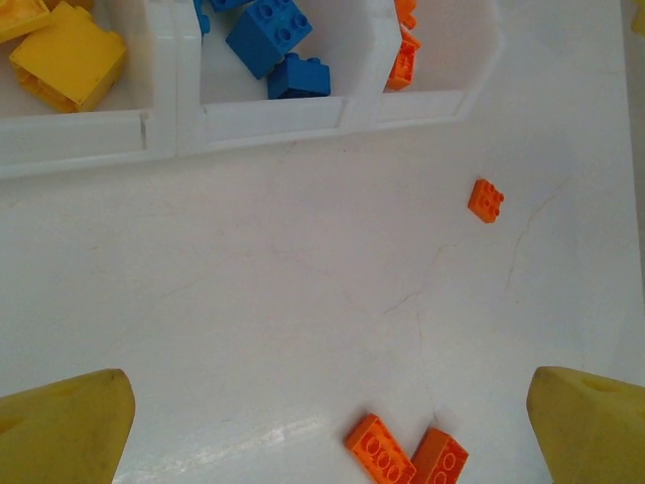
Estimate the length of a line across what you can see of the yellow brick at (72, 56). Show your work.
Physical size ≈ 4.7 cm
Opposite edges: (39, 98), (96, 26)
Size in pixels = √((96 − 39)² + (98 − 26)²) = 92 px
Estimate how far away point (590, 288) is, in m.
0.490
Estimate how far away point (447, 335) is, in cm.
35.4
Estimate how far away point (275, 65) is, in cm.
25.0
